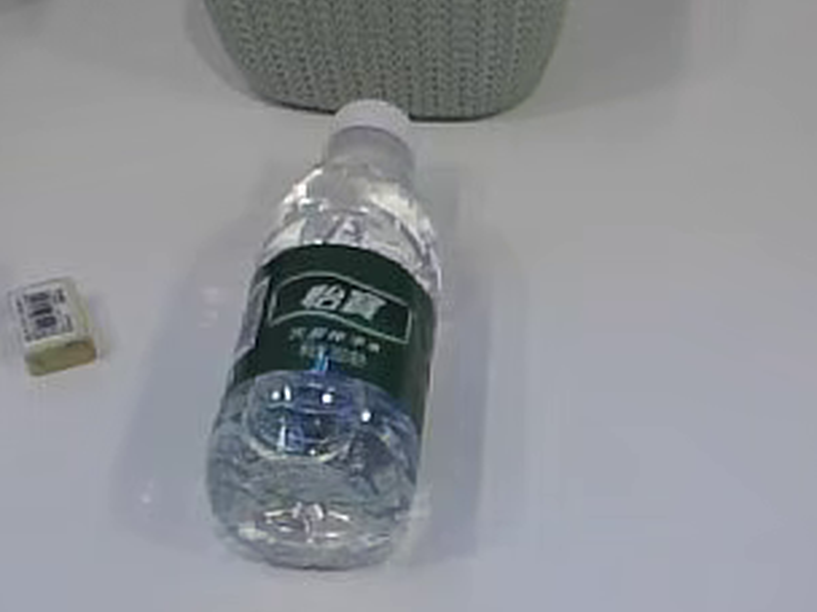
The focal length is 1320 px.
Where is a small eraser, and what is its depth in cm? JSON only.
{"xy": [52, 328], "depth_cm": 44.2}
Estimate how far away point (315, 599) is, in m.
0.389
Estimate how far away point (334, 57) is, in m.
0.505
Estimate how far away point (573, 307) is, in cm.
46.6
